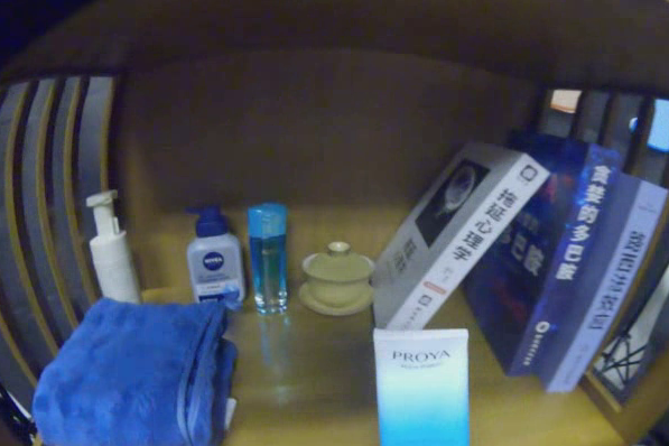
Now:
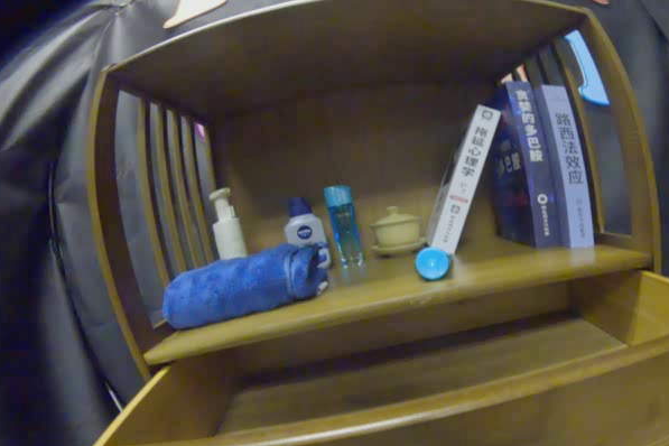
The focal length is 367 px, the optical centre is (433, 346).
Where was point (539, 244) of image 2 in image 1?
[512, 371]
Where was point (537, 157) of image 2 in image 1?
[567, 274]
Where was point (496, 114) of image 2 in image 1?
[541, 177]
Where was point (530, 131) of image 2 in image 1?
[580, 235]
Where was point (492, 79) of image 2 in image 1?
[541, 83]
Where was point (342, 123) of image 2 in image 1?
[307, 93]
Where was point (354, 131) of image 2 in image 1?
[320, 109]
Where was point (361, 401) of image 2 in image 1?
out of view
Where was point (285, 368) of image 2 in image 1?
hidden
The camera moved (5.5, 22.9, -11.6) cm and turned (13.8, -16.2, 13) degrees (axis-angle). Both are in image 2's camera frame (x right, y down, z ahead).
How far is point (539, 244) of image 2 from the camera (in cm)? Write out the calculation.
Same point in image 1: (512, 371)
Lens distortion: too large to triangulate
Depth by eye ≈ 43.6 cm
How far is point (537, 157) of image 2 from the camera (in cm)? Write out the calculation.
Same point in image 1: (567, 274)
Lens distortion: too large to triangulate
Depth by eye ≈ 38.3 cm
